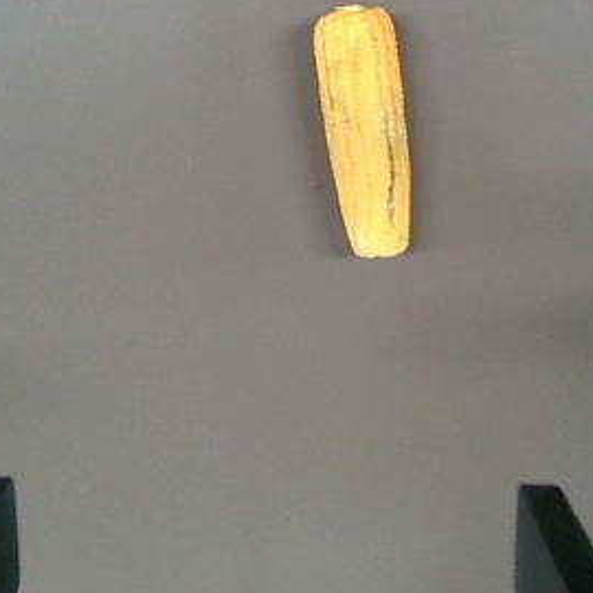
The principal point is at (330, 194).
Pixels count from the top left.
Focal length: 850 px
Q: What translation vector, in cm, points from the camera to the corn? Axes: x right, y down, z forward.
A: 1.5, -8.9, 49.8
